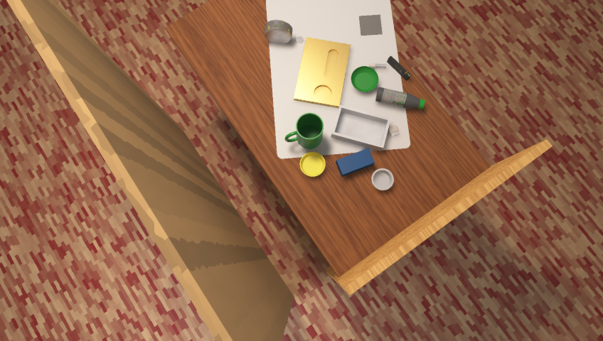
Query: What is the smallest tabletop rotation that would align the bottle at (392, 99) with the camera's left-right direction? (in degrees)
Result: 14
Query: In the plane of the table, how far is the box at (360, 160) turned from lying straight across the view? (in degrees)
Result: 21
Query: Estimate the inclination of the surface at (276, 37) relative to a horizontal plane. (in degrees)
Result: 90
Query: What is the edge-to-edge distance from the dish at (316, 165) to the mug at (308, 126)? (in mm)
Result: 13
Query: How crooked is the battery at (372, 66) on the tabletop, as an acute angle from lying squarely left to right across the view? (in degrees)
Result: 3
